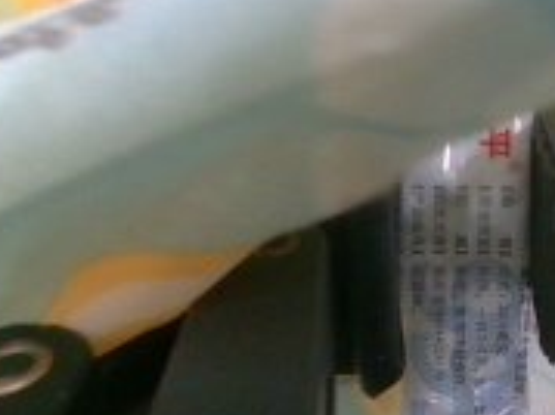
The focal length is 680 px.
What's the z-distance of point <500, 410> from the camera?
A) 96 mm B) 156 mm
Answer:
A) 96 mm
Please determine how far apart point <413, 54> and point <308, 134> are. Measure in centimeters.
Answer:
1.6 cm
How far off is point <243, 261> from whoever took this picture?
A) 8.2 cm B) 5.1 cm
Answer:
A) 8.2 cm
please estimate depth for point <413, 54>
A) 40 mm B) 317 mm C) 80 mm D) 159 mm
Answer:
C) 80 mm
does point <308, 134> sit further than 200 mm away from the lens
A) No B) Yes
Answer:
A) No
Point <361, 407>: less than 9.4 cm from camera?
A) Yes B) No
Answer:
B) No
